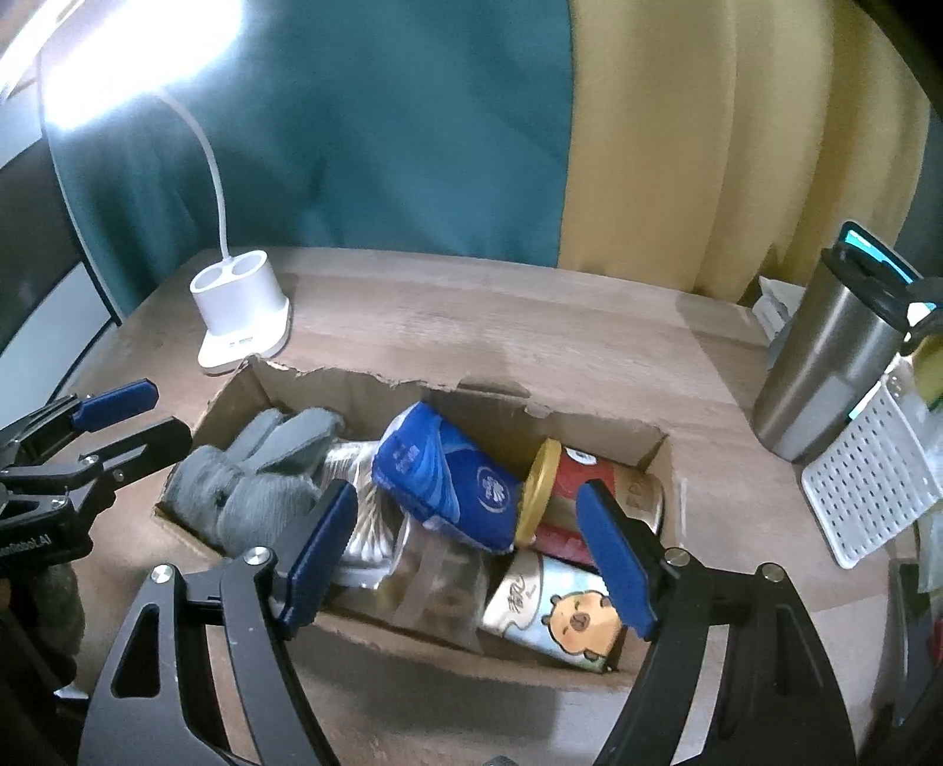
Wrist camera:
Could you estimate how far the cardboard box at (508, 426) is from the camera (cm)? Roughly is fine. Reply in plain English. The cardboard box at (508, 426) is at a depth of 18 centimeters.
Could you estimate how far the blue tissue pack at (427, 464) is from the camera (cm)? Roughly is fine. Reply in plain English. The blue tissue pack at (427, 464) is at a depth of 15 centimeters.
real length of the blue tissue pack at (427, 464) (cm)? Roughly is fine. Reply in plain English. From one end to the other, the blue tissue pack at (427, 464) is roughly 7 centimeters.
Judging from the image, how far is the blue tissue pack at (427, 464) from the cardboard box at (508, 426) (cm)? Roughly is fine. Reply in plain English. The distance separating the blue tissue pack at (427, 464) and the cardboard box at (508, 426) is roughly 5 centimeters.
